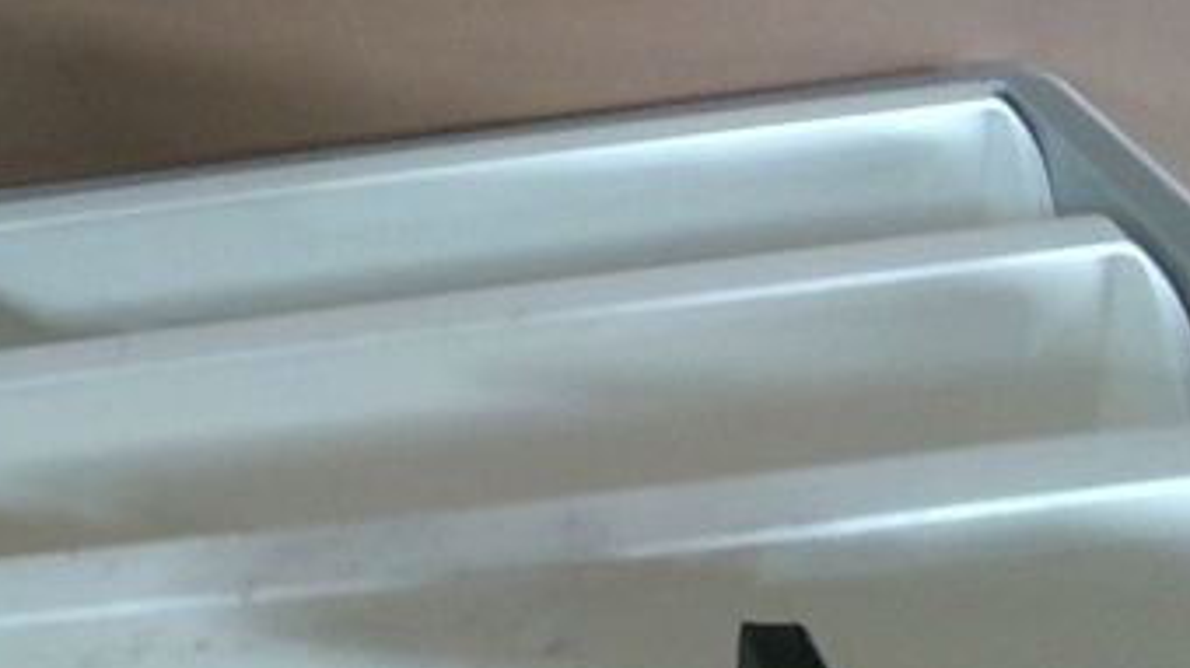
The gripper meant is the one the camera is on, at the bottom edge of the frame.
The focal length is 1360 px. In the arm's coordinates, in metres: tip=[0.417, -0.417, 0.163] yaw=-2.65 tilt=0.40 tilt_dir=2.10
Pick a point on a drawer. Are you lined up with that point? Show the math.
Drawer: pixel (456, 610)
Going straight down, the gripper lands at: (349, 584)
Offset right in the picture ≈ 0.014 m
Offset up in the picture ≈ -0.004 m
Picture right, in the arm's axes = (cos(yaw), sin(yaw)) = (cos(-2.65), sin(-2.65)) = (-0.882, -0.472)
Picture up, in the arm's axes = (-sin(yaw), cos(yaw)) = (0.472, -0.882)
Move = offset right × picture right + offset up × picture up = 0.014 × (-0.882, -0.472) + (-0.004) × (0.472, -0.882) = (-0.014, -0.003) m
Target = tip + move = (0.417, -0.417) + (-0.014, -0.003) = (0.403, -0.420) m
Distance to move = √((-0.014)² + (-0.003)²) = 0.014 m
Lined up (within 0.02 m)? 0.014 < 0.02, so yes
